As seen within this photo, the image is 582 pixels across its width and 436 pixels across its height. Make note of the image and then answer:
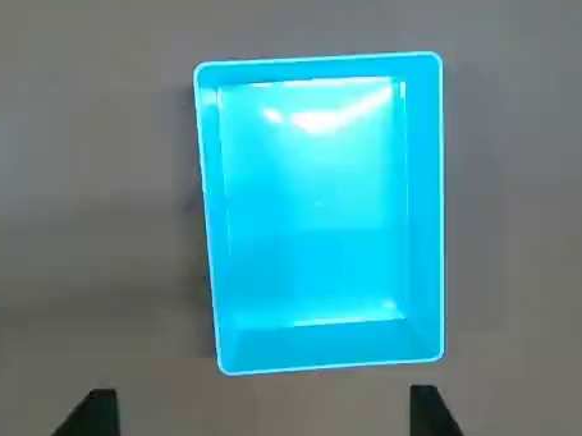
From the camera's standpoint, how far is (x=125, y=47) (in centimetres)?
56.2

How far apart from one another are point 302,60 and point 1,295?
0.458 metres

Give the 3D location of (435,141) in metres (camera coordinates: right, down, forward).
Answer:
(0.146, -0.078, 0.500)

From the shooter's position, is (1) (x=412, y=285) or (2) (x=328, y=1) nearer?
(2) (x=328, y=1)

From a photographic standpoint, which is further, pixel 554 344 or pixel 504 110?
pixel 554 344

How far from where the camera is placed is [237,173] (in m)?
0.587

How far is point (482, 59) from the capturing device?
1.880 ft

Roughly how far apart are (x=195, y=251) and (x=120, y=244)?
89mm

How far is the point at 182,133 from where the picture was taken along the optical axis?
1.899ft

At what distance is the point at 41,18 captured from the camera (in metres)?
0.555

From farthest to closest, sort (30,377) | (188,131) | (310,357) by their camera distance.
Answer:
(30,377), (188,131), (310,357)

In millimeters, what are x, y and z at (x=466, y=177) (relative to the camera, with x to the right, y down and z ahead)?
(211, -49, 594)

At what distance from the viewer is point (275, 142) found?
58.3 centimetres

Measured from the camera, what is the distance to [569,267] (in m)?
0.614

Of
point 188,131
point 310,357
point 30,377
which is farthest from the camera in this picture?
point 30,377

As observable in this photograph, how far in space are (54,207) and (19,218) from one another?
0.143ft

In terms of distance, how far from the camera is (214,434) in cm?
63.9

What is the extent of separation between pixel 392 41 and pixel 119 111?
0.325 metres

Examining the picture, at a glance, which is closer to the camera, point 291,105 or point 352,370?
point 291,105

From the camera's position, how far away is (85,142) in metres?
0.578

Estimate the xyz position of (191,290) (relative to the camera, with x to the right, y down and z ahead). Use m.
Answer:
(-0.122, 0.089, 0.609)

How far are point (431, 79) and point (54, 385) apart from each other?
0.577 m

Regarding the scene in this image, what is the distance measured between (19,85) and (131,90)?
0.416 feet
